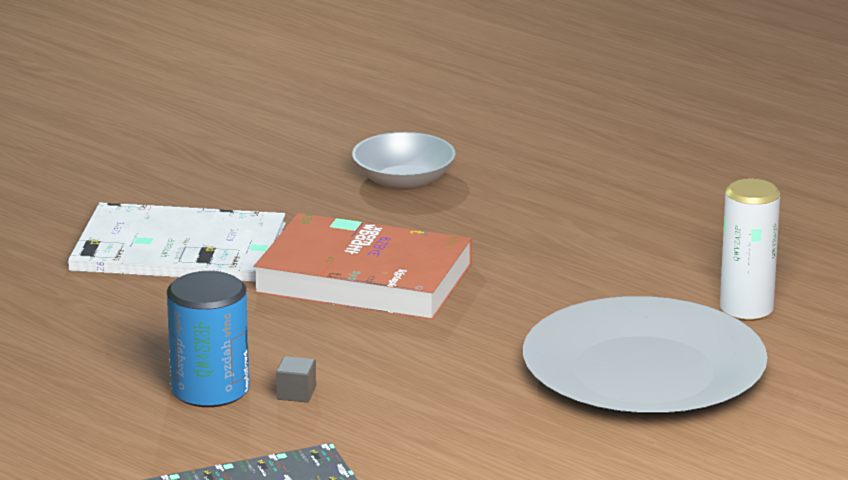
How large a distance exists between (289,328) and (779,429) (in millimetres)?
501

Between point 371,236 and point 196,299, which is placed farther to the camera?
point 371,236

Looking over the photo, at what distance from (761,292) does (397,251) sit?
1.216 ft

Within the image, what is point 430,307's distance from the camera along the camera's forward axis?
2.865 metres

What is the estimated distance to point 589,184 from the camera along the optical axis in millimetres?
3151

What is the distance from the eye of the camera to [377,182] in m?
3.126

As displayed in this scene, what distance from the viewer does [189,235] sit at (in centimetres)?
301.1

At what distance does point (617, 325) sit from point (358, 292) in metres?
0.260

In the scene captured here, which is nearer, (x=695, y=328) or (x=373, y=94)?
(x=695, y=328)

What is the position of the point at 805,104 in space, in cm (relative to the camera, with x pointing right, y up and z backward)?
(43.9, 15.6, -334.6)

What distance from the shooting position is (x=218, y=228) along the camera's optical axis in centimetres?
302.6

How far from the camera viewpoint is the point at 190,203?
10.199 ft

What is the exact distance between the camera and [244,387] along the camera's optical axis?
2.721 m

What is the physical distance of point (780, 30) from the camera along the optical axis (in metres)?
3.549

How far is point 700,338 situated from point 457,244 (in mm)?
286

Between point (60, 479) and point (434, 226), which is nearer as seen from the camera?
point (60, 479)

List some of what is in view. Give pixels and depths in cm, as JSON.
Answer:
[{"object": "bowl", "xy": [403, 159], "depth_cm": 319.0}, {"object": "book", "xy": [174, 240], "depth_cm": 300.1}]

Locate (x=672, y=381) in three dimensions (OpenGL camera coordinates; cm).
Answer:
(23.5, -13.4, -274.7)
